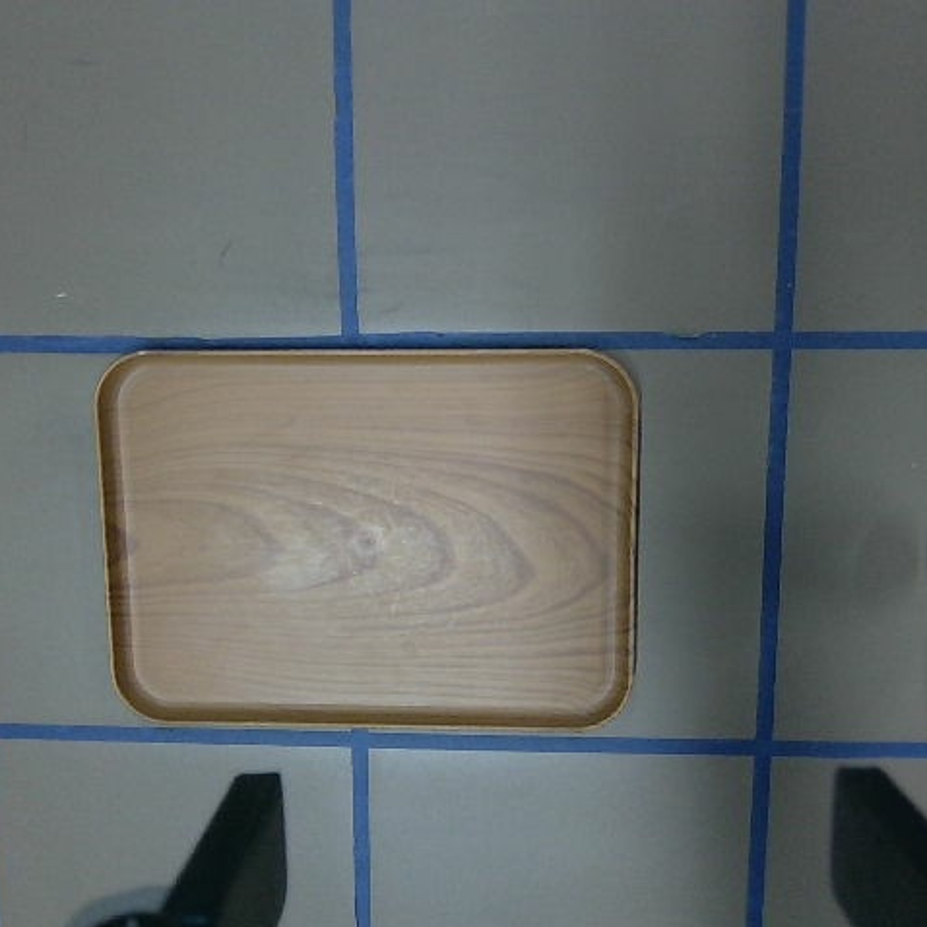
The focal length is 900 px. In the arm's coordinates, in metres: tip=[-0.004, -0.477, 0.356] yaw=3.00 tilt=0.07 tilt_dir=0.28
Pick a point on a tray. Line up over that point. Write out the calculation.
Tray: at (357, 538)
Where the gripper would land: (543, 484)
Offset right in the picture ≈ -0.109 m
Offset up in the picture ≈ -0.033 m
Picture right, in the arm's axes = (cos(yaw), sin(yaw)) = (cos(3.00), sin(3.00)) = (-0.990, 0.141)
Picture up, in the arm's axes = (-sin(yaw), cos(yaw)) = (-0.141, -0.990)
Move = offset right · picture right + offset up · picture up = -0.109 · (-0.990, 0.141) + (-0.033) · (-0.141, -0.990) = (0.113, 0.017) m
New position = tip + move = (-0.004, -0.477) + (0.113, 0.017) = (0.109, -0.460) m
Length of the move = √(0.113² + 0.017²) = 0.114 m
Lined up already (within 0.02 m)? 0.114 ≥ 0.02, so no
